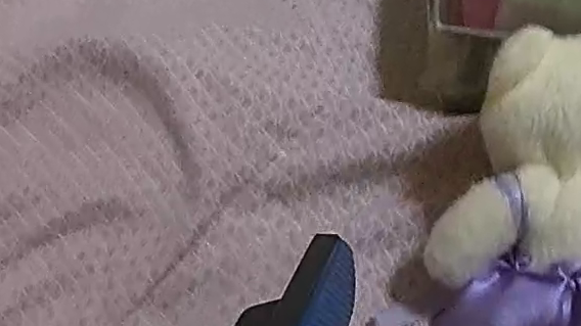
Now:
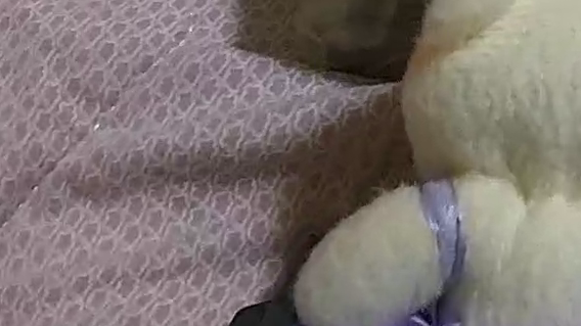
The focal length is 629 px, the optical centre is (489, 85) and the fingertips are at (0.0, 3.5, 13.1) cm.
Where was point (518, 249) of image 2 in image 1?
[558, 208]
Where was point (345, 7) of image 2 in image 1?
[456, 71]
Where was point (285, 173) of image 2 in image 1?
[420, 173]
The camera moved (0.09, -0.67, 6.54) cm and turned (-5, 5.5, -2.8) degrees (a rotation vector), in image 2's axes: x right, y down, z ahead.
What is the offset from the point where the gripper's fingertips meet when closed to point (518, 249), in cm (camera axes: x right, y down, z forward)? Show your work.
Same point in image 1: (558, 208)
Lens distortion: small
Without the rotation = (558, 208) rotated by (5, -5.5, 2.8) degrees = (492, 153)
Disparity in y = 153 - 249 = -96 px
Pixels from centre = 153 - 85 = 68 px
Depth = (focal length * move down - pixels from centre * move ahead) / disparity = (629 * (-0.67) - 68 * 6.54) / (-96) = (-421.43 - 444.72) / (-96) = -866.15 / (-96) = 9.0 cm
Right of the camera = (x - centre x) * depth / focal length = (518 - 489) * 9.0 / 629 = 0.4 cm
Down from the camera = (y - centre y) * depth / focal length = (249 - 85) * 9.0 / 629 = 2.3 cm
Offset = (right, down, depth) - fingertips = (0.4, 2.3, 9.0) - (0.0, 3.5, 13.1) = (0.4, -1.2, -4.1) cm
Between the fingers? no
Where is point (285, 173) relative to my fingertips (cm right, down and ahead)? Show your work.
Same point in image 1: (420, 173)
Lens distortion: too large to triangulate
Depth ≈ 11.5 cm
Right of the camera ≈ -3.9 cm
Down from the camera ≈ 1.7 cm
Offset = (right, down, depth) - fingertips = (-3.9, 1.7, 11.5) - (0.0, 3.5, 13.1) = (-3.9, -1.8, -1.6) cm
Between the fingers? no
